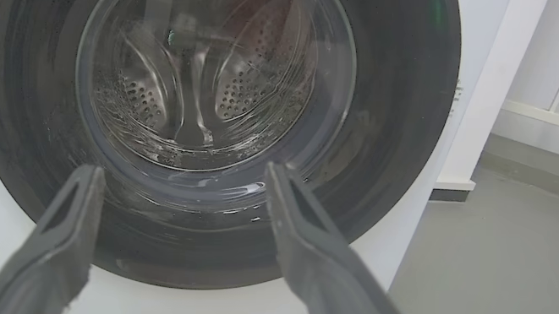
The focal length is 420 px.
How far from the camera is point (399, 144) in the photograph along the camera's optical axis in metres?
0.497

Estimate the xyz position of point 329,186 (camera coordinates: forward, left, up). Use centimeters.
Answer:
(51.5, -5.7, -3.4)

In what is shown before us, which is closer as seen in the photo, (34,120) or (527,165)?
(34,120)

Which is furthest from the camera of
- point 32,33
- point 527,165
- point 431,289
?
point 527,165

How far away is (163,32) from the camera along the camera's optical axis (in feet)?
1.447

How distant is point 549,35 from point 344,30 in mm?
1531

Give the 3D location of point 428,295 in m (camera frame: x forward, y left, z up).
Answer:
(1.002, -0.323, -0.307)

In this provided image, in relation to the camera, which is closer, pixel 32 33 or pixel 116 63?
pixel 32 33

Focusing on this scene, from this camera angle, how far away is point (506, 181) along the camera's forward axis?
1.667 meters

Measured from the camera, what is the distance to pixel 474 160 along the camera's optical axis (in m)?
1.395

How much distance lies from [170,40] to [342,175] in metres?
0.254

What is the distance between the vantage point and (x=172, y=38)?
1.473 feet

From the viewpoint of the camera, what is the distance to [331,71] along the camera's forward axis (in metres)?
0.503

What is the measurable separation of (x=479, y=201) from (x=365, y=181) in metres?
1.113

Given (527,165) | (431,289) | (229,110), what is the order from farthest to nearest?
(527,165) → (431,289) → (229,110)

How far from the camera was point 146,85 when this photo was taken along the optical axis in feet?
1.533

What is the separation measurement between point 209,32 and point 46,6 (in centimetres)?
17.7

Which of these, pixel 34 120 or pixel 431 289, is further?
pixel 431 289

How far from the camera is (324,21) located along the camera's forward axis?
0.471m

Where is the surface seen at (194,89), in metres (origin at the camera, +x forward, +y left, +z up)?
(0.492, 0.102, 0.082)

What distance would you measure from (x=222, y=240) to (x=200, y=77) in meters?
0.201

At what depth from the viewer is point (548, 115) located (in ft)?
5.685

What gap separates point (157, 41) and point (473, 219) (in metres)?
1.203
